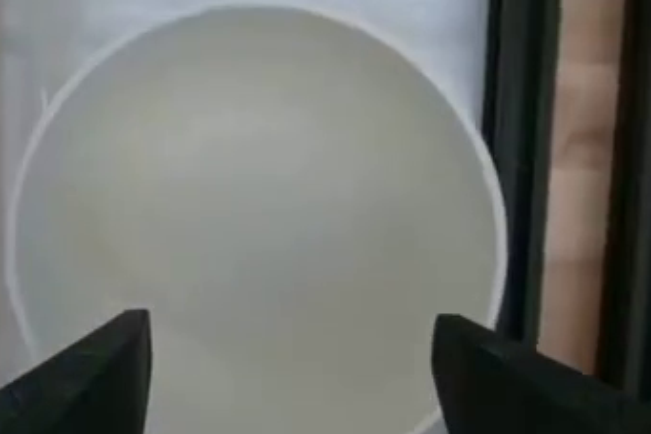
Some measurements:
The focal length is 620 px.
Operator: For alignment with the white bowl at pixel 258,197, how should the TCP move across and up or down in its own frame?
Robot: 2 mm to the left and 27 mm down
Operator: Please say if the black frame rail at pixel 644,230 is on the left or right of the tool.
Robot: right
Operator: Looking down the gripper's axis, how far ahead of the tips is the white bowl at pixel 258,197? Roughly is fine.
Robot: 167 mm
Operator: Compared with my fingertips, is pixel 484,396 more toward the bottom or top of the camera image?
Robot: bottom
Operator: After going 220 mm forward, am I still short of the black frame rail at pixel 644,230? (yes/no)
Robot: no
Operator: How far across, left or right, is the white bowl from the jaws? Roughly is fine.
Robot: 2 mm to the left
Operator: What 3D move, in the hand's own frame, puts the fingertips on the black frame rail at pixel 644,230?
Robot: 149 mm to the right, 28 mm down and 129 mm forward
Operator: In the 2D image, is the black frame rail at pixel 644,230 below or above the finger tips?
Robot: above
